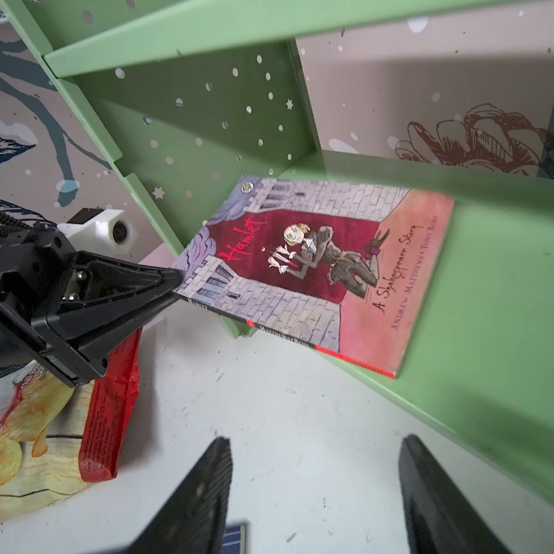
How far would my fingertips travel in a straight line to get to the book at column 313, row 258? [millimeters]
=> 138 mm from the fingertips.
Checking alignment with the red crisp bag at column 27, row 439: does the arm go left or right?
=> I'd say left.
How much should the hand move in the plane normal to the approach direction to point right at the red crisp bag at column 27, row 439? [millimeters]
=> You'd move 260 mm left and 160 mm down.
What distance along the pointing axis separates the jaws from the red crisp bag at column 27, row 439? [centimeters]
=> Something like 12.2 cm.
